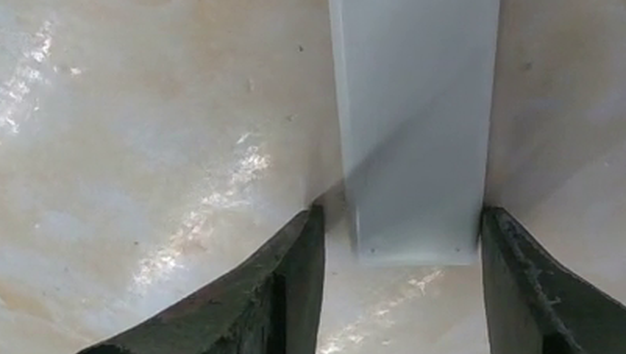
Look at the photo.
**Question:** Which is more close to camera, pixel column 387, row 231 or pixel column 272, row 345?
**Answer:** Pixel column 272, row 345.

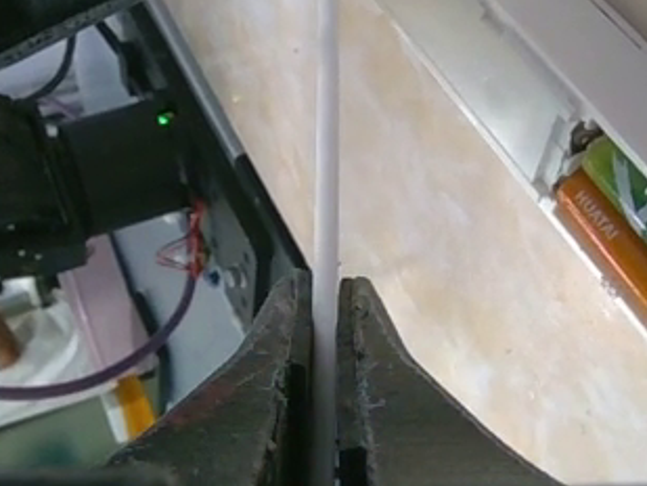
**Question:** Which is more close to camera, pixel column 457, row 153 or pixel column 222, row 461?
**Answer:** Pixel column 222, row 461.

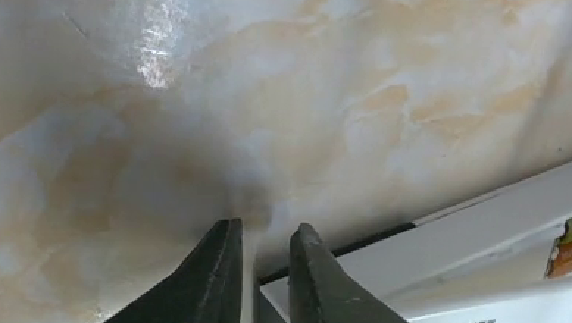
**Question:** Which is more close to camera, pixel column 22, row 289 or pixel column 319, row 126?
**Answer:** Pixel column 22, row 289.

